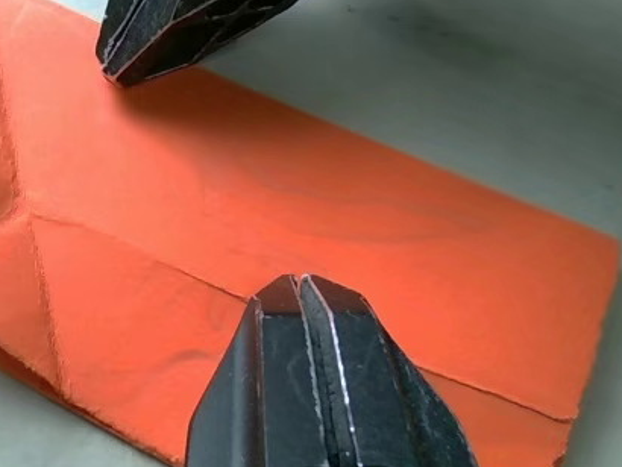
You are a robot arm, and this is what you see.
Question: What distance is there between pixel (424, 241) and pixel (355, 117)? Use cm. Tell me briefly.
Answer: Close to 3.2 cm.

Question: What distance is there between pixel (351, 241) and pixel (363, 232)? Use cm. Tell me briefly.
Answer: Close to 0.3 cm.

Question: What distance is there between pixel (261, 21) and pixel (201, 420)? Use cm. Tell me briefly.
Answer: Close to 8.9 cm.

